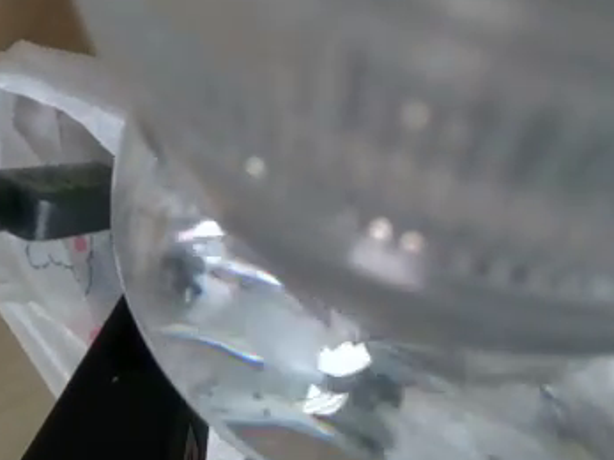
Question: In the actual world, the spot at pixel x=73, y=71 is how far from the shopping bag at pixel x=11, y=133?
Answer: Estimated: 12.3 centimeters.

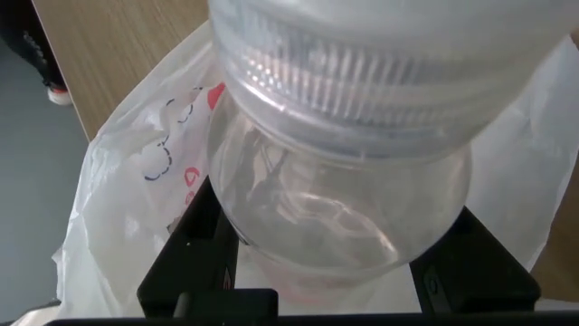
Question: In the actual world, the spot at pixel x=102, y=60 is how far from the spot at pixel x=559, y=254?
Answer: Estimated: 40.2 centimeters.

